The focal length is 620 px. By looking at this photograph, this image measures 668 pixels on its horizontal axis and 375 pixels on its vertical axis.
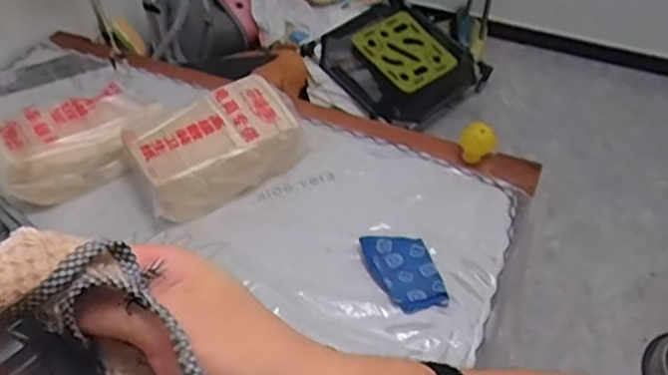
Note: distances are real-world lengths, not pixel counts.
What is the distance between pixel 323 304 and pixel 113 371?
0.98m

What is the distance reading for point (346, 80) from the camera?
234.1 centimetres

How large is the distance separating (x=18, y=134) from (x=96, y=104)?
196 mm

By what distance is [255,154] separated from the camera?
4.621 ft

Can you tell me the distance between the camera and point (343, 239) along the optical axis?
1349mm

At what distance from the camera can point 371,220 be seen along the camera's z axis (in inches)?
55.88

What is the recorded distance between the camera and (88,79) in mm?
1827

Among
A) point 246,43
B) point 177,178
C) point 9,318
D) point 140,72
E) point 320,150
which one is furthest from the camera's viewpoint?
point 246,43

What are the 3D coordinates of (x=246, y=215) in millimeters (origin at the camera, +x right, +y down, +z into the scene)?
(-205, 67, 1456)

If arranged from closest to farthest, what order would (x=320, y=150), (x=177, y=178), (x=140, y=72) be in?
(x=177, y=178)
(x=320, y=150)
(x=140, y=72)

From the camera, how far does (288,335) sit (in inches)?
11.07

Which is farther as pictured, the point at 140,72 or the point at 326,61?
the point at 326,61

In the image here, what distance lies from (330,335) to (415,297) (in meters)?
0.19

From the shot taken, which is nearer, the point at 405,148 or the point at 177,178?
the point at 177,178

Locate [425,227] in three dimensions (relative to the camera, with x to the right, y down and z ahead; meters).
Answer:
(0.207, 0.091, 1.400)

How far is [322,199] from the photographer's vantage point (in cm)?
147.3

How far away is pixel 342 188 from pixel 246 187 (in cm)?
22.8

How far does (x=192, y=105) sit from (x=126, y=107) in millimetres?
199

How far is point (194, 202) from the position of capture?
139.8cm

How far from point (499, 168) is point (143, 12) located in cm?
152.3

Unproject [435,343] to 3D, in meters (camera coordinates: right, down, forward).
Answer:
(0.196, 0.302, 1.195)

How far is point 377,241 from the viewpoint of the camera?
1359 millimetres

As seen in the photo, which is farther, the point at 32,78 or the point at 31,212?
the point at 32,78
